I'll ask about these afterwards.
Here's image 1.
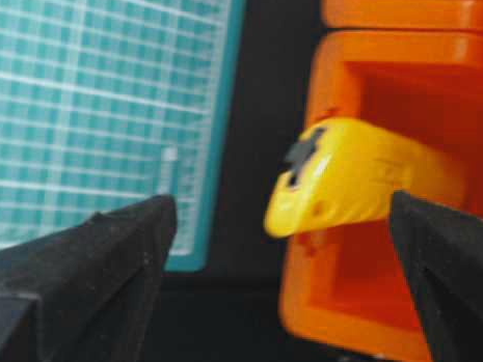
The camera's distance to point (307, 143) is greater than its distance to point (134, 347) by 0.08 m.
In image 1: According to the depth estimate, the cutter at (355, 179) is 0.22 m from the camera.
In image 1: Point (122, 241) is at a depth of 0.12 m.
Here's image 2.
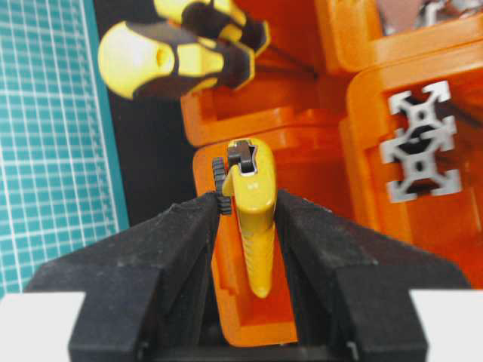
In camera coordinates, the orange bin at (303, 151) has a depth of 0.28 m.
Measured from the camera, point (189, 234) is 0.11 m away.
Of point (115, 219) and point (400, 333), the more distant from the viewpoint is point (115, 219).
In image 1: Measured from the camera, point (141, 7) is 0.34 m away.
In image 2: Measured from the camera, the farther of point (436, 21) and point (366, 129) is point (436, 21).
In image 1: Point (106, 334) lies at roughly 0.13 m from the camera.
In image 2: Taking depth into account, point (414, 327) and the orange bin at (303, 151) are 0.21 m apart.
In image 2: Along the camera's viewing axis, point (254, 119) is 0.25 m out.
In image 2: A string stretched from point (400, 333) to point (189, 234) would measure 0.05 m.
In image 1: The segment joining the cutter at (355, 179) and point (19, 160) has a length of 0.17 m.
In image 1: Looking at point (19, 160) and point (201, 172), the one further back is point (201, 172).
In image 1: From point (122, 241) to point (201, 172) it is 0.25 m.
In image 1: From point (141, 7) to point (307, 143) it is 0.17 m.
